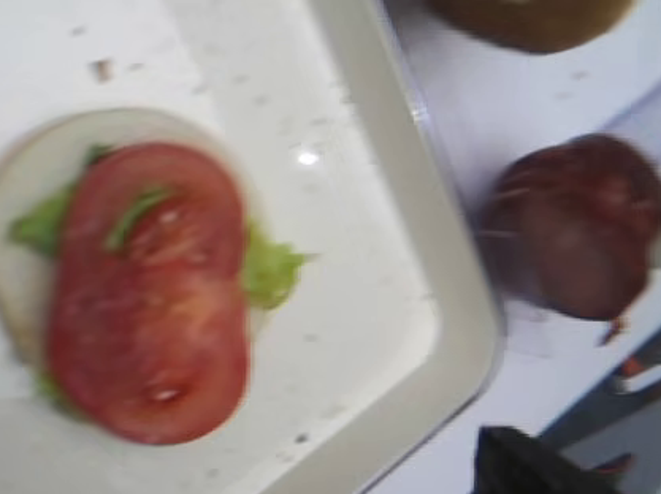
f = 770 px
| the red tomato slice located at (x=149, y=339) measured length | 8.7 centimeters |
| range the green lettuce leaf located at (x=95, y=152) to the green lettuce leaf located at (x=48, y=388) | 7.0 centimeters |
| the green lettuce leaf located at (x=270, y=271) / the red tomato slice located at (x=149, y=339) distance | 4.9 centimeters |
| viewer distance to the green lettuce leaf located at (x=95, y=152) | 22.5 centimeters |
